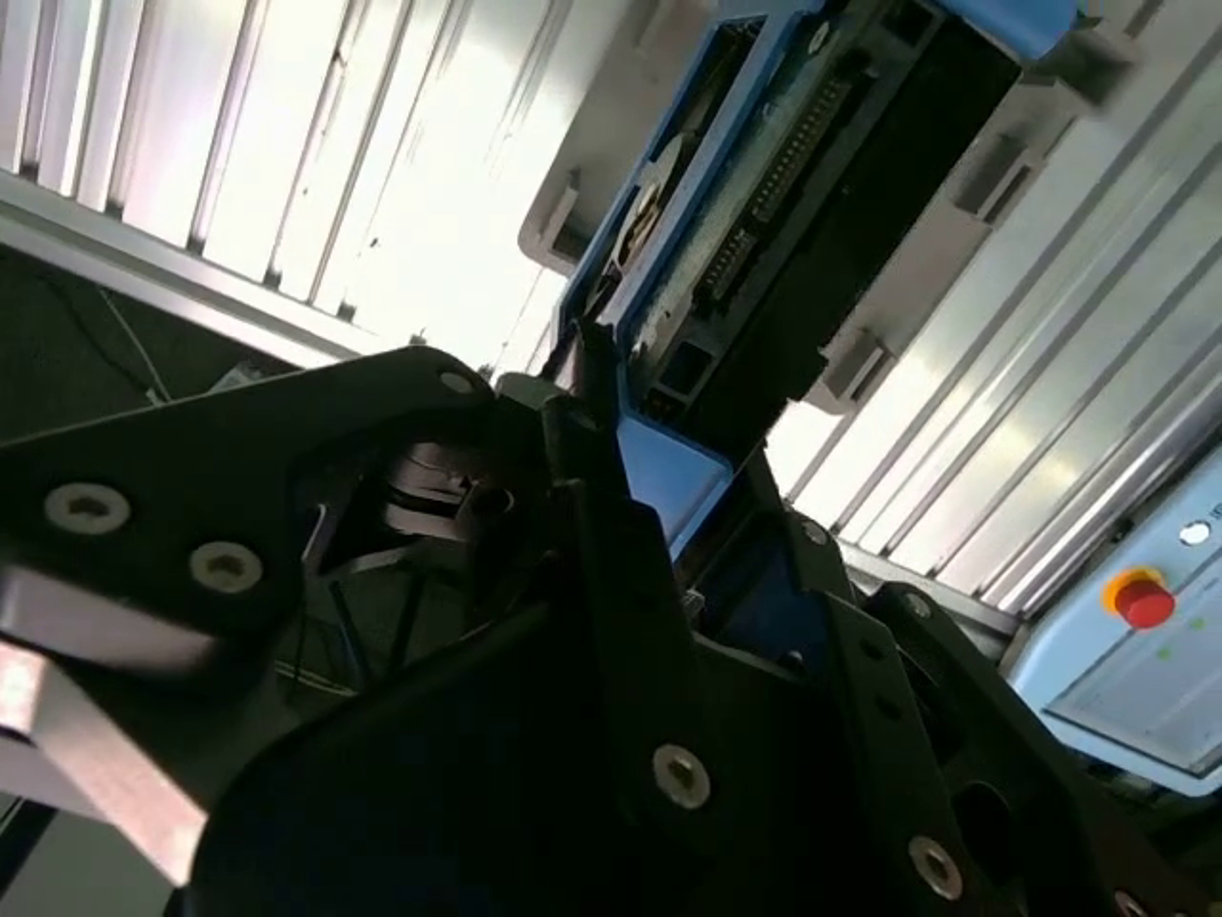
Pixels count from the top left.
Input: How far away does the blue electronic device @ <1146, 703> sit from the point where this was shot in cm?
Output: Roughly 51.7 centimeters.
